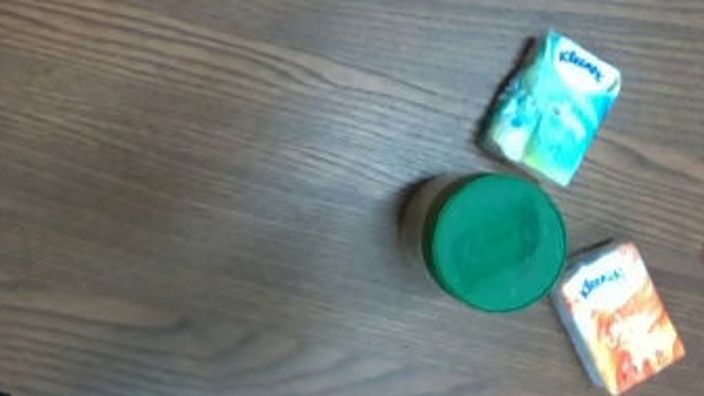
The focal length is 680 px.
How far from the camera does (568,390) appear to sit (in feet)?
1.343

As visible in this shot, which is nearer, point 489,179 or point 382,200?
point 489,179

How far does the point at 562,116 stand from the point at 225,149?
7.42 inches

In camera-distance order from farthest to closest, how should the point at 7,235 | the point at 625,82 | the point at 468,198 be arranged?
the point at 625,82 > the point at 7,235 > the point at 468,198

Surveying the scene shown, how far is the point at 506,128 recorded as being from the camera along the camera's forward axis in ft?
1.229

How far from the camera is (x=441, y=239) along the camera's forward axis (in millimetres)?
312

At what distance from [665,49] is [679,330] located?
0.563 ft

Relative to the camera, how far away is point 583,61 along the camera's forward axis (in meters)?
0.375

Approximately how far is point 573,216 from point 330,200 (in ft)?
0.478

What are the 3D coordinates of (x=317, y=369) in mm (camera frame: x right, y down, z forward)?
(-20, 99, 394)

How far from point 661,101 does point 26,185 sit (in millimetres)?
372

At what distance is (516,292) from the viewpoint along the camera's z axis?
318 millimetres

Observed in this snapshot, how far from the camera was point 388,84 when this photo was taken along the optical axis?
1.288ft

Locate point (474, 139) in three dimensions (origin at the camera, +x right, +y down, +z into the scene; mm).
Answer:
(72, -34, 399)

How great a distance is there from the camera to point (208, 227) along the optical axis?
0.386 metres

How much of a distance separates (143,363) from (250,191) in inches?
4.49

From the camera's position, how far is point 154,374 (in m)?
0.385

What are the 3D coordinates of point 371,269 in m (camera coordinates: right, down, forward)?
(0.012, 0.041, 0.395)

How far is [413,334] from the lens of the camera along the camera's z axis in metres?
0.399

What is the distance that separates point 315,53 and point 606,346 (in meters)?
0.235

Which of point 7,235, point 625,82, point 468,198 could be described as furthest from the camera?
point 625,82
